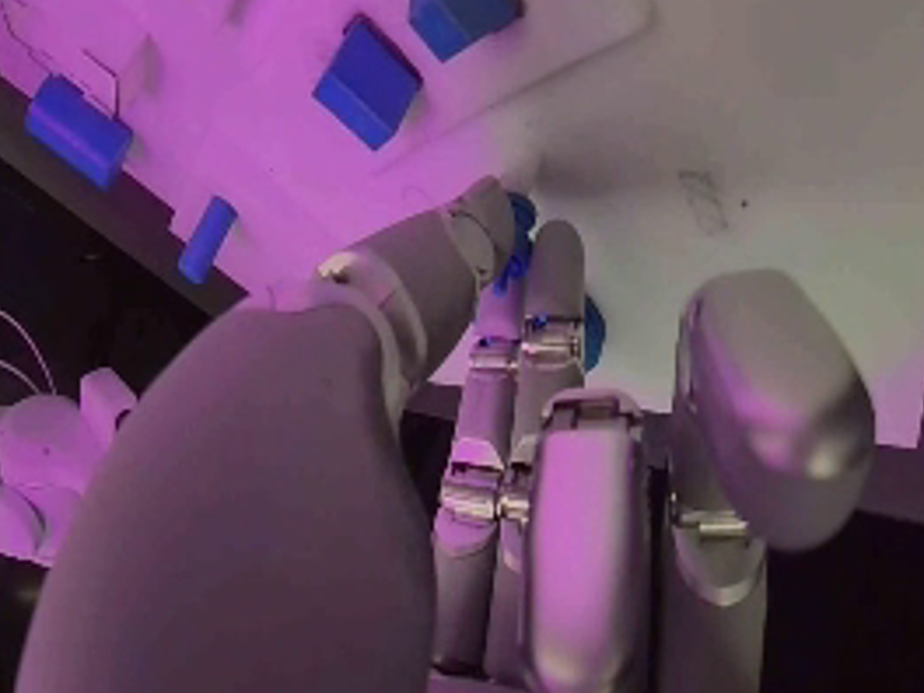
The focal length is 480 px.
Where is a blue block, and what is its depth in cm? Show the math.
Position in the image: (369, 82)
Edges: (336, 52), (400, 117)
Size in pixels = √((400 - 336)² + (117 - 52)²) = 91 px
True size ≈ 1.9 cm
Depth = focal length · true size / size in pixels = 480 · 1.9 / 91 = 10.0 cm
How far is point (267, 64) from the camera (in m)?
0.130
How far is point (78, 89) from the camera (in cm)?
20.6
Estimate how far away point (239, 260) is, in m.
0.306
